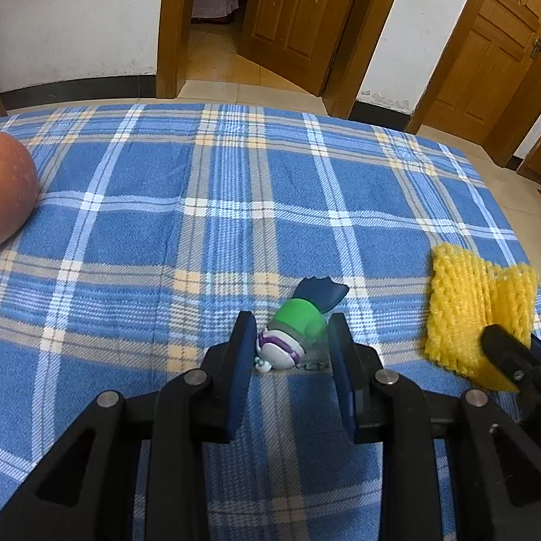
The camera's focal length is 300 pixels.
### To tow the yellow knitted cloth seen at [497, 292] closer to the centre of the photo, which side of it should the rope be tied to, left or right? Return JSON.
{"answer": "left"}

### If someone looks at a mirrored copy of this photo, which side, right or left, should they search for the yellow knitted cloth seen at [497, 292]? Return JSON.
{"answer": "left"}

